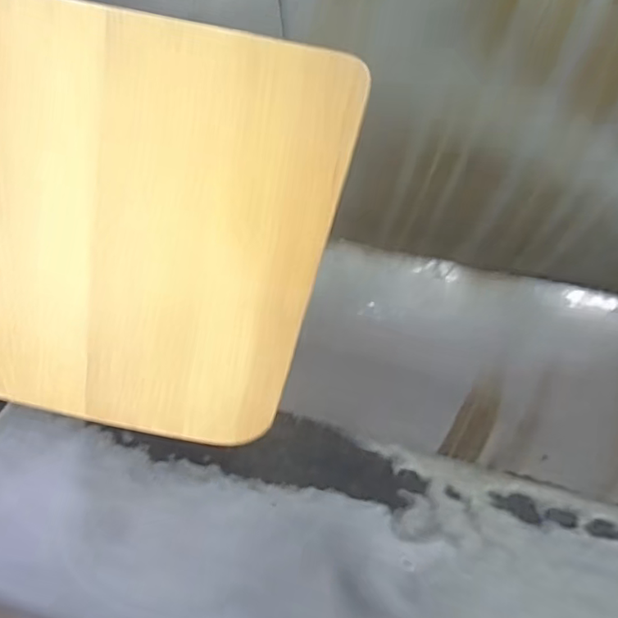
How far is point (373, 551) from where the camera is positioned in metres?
1.997

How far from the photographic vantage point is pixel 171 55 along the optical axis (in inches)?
16.30

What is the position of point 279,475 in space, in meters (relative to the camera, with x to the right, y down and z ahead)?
(-0.134, 0.611, 2.134)

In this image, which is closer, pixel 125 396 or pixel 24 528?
pixel 125 396

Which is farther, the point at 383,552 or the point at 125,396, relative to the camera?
the point at 383,552

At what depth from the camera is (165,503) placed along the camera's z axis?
196.4 cm

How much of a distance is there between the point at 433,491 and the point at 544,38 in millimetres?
1629

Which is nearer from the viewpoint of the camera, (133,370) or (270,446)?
(133,370)

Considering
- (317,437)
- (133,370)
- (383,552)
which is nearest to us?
(133,370)

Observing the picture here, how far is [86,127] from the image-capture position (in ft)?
1.427

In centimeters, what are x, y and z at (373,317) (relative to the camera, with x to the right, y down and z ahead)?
(20.1, 2.0, 202.8)

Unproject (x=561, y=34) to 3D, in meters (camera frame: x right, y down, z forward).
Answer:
(0.476, -0.545, 1.168)

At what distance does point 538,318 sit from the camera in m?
1.917

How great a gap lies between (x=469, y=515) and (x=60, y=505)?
145.4cm

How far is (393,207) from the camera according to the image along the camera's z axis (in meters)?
1.501

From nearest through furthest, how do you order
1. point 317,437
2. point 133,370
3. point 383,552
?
point 133,370, point 383,552, point 317,437

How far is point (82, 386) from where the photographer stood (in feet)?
1.790

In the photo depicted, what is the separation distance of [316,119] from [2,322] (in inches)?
14.05

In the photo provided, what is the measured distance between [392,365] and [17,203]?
1747 millimetres

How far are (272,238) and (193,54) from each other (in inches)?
6.43

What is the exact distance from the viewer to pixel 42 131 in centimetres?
43.6

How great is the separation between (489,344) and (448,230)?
21.18 inches

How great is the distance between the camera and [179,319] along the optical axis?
20.49 inches
